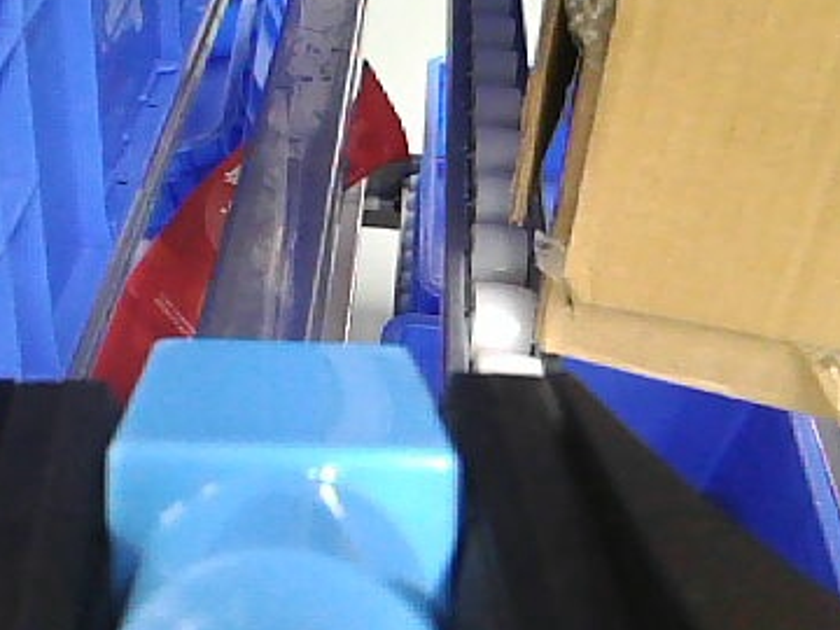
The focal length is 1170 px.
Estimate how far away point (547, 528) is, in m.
0.091
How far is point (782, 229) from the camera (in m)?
0.319
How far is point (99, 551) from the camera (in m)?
0.090
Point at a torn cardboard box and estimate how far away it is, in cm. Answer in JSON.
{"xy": [792, 73], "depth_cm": 29.6}
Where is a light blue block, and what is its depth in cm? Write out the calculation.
Location: (269, 446)
Edges: (110, 536), (455, 546)
Size in pixels = √((455 − 110)² + (546 − 536)²) = 345 px
Actual size ≈ 2.8 cm
Distance = focal length × actual size / size in pixels = 1170 × 2.8 / 345 = 9.5 cm
